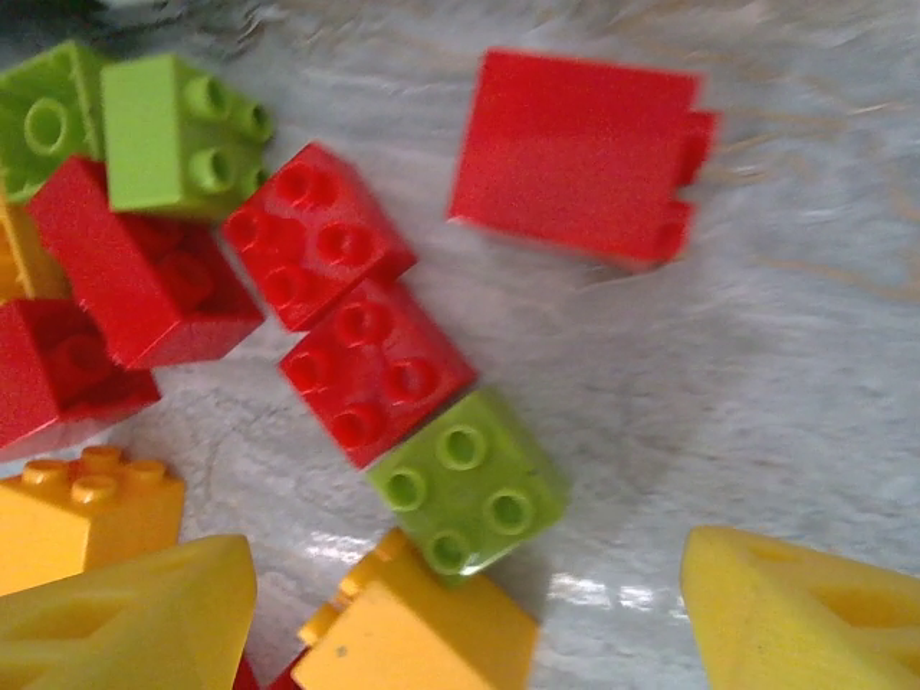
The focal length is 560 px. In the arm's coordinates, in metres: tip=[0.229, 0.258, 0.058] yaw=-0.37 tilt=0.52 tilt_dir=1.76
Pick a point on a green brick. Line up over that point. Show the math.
Green brick: at (470, 488)
Going straight down, the gripper lands at: (498, 518)
Offset right in the image ≈ -0.006 m
Offset up in the image ≈ 0.005 m
Image right, in the arm's axes = (cos(yaw), sin(yaw)) = (cos(-0.37), sin(-0.37)) = (0.932, -0.362)
Image up, in the arm's axes = (-sin(yaw), cos(yaw)) = (0.362, 0.932)
Move = offset right × image right + offset up × image up = -0.006 × (0.932, -0.362) + 0.005 × (0.362, 0.932) = (-0.004, 0.007) m
New position = tip + move = (0.229, 0.258) + (-0.004, 0.007) = (0.225, 0.265) m
Length of the move = √((-0.004)² + 0.007²) = 0.008 m
Lined up already (within 0.02 m)? 0.008 < 0.02, so yes
